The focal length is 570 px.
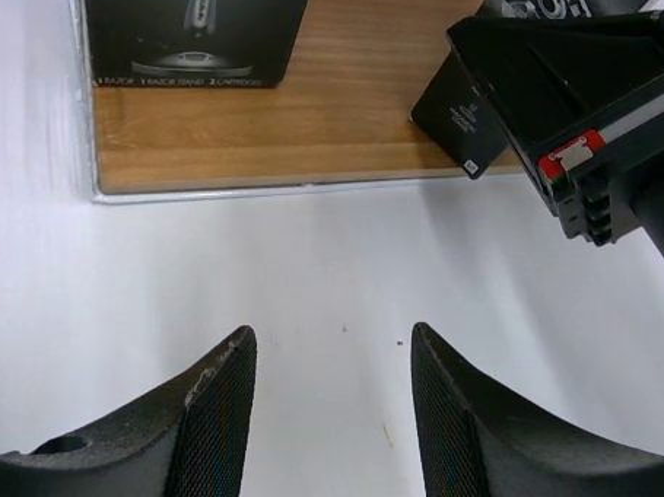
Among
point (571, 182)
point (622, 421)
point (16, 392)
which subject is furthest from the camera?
point (622, 421)

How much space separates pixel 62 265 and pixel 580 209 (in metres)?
0.21

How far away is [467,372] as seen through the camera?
0.347 ft

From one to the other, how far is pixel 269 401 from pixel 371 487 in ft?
0.20

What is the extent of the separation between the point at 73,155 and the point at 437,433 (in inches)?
9.51

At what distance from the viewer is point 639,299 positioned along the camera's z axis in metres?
0.35

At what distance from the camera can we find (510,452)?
68mm

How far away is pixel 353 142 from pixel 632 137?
17.0cm

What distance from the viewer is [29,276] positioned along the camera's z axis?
0.818 ft

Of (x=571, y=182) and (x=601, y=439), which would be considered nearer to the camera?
(x=601, y=439)

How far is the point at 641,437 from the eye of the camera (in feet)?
1.00

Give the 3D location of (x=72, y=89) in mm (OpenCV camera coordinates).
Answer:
(-134, -82, 296)

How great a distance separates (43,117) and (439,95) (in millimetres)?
204

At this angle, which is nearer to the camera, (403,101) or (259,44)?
(259,44)

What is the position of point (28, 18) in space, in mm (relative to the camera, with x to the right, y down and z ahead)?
(-162, -123, 307)

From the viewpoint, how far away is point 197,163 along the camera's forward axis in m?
0.28

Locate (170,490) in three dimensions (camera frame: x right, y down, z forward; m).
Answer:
(-0.021, 0.031, 0.073)

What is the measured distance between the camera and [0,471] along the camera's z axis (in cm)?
4.0

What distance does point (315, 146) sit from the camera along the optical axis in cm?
30.8

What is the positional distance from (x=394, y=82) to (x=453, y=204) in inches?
3.22

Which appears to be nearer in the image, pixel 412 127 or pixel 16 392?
pixel 16 392

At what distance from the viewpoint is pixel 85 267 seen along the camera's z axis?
0.847 feet

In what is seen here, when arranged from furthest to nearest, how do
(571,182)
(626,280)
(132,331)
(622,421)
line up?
(626,280) > (622,421) > (132,331) > (571,182)
